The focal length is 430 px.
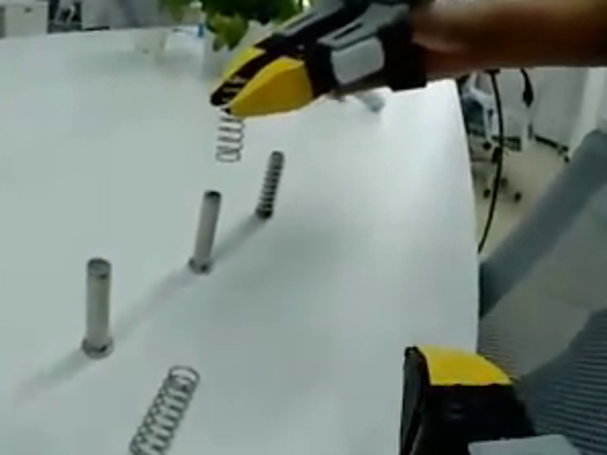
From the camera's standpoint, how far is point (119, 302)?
0.794ft

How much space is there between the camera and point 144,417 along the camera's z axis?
181 millimetres

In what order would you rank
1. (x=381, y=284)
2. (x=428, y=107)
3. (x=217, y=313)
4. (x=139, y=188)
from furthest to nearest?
(x=428, y=107)
(x=139, y=188)
(x=381, y=284)
(x=217, y=313)

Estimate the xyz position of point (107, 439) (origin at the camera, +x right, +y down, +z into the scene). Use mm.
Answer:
(-78, 100, 164)

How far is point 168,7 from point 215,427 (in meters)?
0.910

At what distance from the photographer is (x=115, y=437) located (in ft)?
0.548

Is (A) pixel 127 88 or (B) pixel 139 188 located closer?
(B) pixel 139 188

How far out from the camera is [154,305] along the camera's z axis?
0.250 meters

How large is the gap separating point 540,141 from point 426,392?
6261mm

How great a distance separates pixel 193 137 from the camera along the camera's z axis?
0.512 m

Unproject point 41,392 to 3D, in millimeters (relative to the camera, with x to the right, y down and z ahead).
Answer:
(-116, 86, 170)

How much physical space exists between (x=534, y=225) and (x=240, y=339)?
11.23 inches

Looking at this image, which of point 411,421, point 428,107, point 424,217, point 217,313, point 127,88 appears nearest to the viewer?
point 411,421

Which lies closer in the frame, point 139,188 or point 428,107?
point 139,188

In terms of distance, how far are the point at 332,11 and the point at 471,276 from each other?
0.249m

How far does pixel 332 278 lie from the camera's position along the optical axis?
0.323 m

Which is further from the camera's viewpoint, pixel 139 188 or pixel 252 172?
pixel 252 172

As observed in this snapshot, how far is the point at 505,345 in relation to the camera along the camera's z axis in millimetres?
328

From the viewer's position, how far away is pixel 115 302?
0.241 meters

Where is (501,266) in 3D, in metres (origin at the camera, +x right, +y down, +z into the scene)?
(0.195, 0.044, 0.389)

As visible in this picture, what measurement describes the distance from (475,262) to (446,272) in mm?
48

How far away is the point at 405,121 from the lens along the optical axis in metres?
0.825

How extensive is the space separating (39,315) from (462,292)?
310 millimetres
